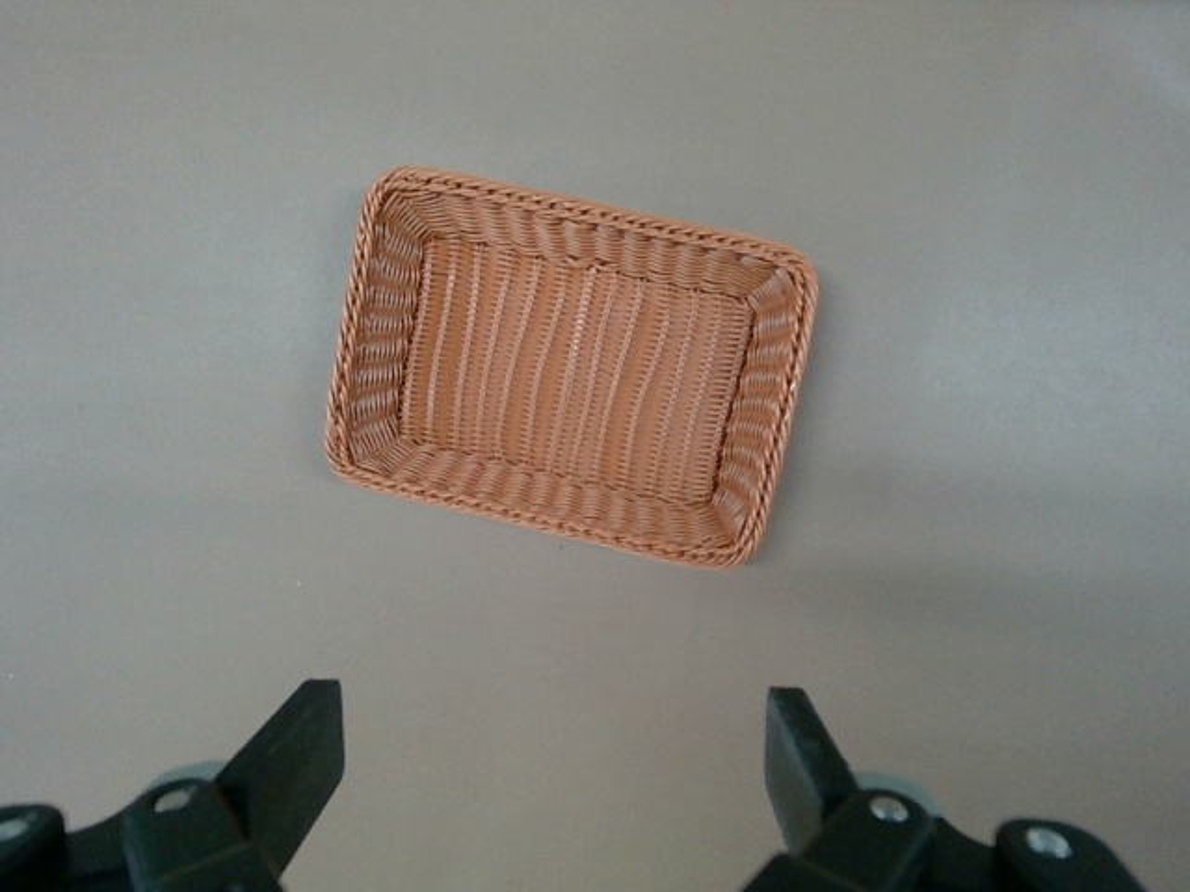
Input: real length of the brown basket located at (374, 333), in centimeters? Roughly is fine. Number only.
Output: 34
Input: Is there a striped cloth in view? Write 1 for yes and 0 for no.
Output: 0
